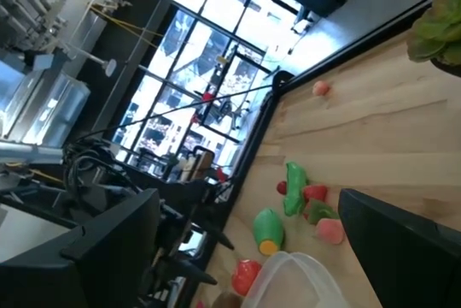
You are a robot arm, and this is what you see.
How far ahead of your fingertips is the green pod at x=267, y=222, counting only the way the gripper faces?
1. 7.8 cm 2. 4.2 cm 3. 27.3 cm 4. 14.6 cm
3.
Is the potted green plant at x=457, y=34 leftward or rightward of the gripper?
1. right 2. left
1.
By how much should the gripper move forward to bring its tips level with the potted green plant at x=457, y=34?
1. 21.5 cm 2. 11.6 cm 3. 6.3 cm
2.
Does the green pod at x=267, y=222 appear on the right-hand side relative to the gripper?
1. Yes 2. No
1.
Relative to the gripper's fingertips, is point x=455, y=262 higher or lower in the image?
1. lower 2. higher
1.
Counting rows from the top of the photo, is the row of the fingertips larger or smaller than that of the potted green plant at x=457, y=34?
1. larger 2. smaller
1.
